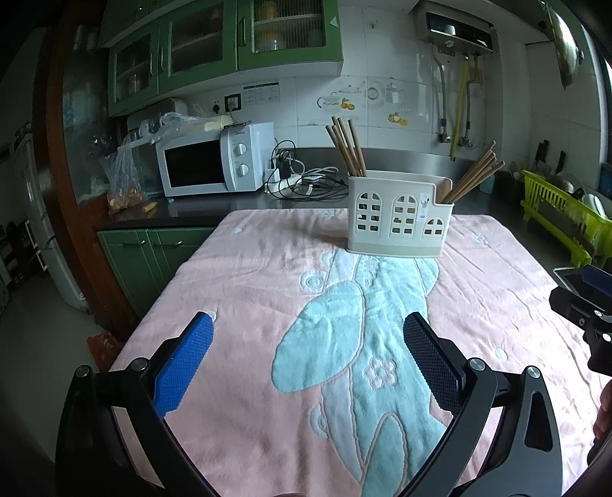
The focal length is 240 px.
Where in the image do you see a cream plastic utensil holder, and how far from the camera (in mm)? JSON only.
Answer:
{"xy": [398, 216], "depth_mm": 381}

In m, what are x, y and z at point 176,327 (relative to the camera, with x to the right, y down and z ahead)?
(-0.185, 0.113, 0.281)

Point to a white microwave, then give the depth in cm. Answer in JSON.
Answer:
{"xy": [214, 162], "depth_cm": 77.3}

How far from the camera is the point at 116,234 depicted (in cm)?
76.0

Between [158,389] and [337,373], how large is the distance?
21.3 centimetres

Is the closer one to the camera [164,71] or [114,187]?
[164,71]

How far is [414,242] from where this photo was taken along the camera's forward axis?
1.310 ft

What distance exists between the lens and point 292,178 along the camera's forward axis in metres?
0.897

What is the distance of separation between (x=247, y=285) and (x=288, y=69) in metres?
0.813

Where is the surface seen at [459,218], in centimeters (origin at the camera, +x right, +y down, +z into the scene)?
(42.3, -8.0, 56.0)

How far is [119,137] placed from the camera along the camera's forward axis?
854mm

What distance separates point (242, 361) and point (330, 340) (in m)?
0.108

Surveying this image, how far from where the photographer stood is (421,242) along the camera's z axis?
1.308 feet

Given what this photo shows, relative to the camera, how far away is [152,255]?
79.0 centimetres

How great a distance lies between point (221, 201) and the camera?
2.600ft

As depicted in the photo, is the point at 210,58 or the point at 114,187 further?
the point at 114,187

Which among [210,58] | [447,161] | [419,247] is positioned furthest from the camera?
[447,161]

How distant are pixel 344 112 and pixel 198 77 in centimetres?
66.1

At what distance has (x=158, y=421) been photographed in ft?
0.131
